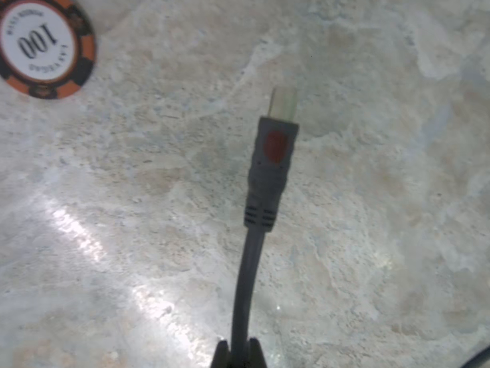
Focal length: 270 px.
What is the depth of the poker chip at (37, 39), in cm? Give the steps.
Actual span ≈ 4.1 cm
Edge pixels: (1, 76), (74, 3)
Span in the image = sqrt((74 - 1)^2 + (76 - 3)^2) = 103 px
Depth = focal length * actual span / span in the image = 270 * 4.1 / 103 = 10.7 cm
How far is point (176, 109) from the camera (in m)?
0.127
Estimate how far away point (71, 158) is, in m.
0.123
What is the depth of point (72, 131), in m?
0.121
